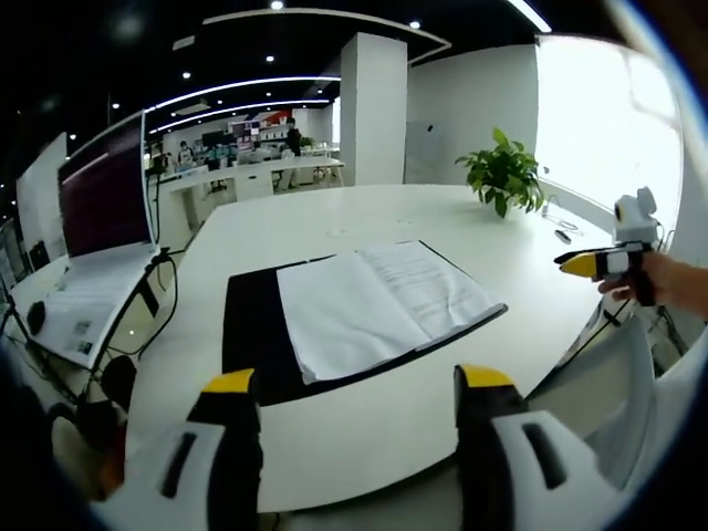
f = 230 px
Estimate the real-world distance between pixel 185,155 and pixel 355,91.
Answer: ~465.9 cm.
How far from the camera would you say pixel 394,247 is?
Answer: ~56.6 cm.
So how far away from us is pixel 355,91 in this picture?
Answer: ~232.0 cm.
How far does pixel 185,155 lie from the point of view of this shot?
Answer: ~414.3 cm.
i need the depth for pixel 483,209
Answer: ~96.0 cm.
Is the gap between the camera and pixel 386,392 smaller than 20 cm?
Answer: Nope.
